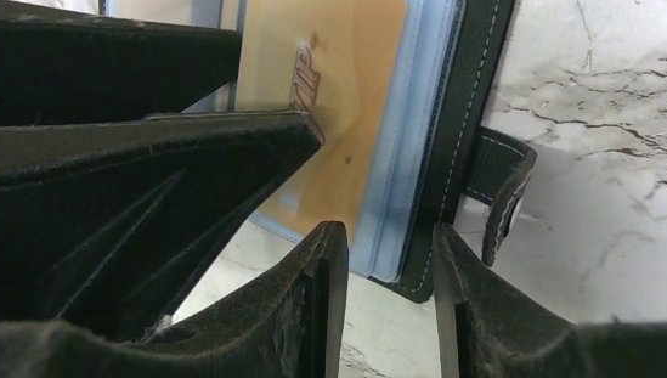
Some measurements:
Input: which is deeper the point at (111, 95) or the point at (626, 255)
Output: point at (111, 95)
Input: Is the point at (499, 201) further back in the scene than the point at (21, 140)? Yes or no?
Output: Yes.
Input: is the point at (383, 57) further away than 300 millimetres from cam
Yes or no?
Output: No.
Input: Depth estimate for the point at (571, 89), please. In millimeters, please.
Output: 129
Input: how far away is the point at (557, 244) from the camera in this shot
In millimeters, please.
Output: 144
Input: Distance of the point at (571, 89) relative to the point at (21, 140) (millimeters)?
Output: 124
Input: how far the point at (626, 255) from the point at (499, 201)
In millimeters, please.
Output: 37
